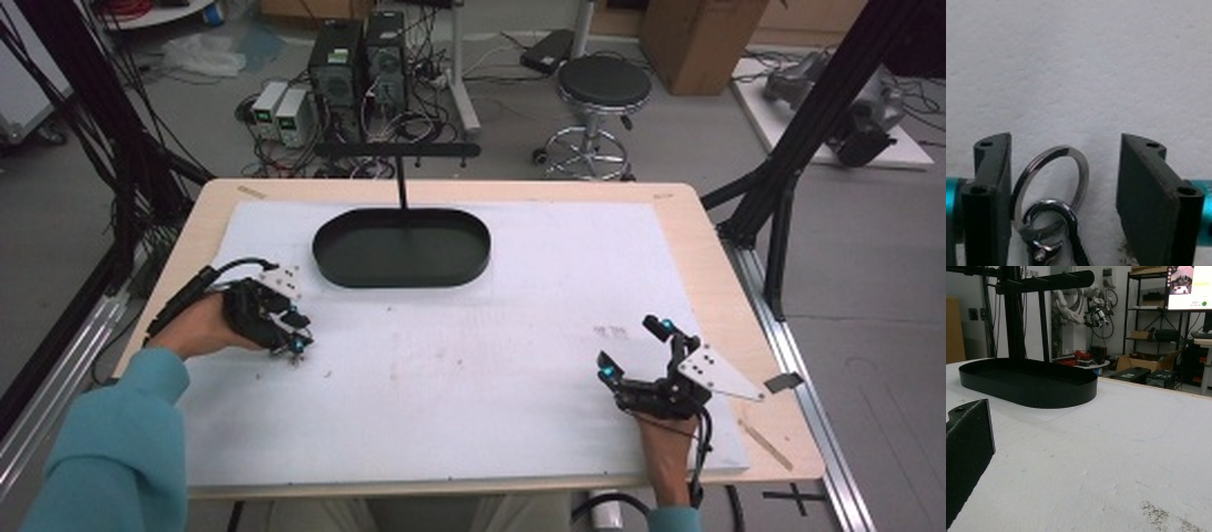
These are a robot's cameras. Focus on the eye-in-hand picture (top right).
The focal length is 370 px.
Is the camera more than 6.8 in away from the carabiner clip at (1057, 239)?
no
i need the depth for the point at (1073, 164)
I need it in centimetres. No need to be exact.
12 cm
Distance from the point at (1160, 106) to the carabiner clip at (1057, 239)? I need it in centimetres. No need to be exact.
6 cm
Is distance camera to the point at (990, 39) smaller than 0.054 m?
no
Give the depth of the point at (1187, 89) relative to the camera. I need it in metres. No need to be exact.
0.13 m
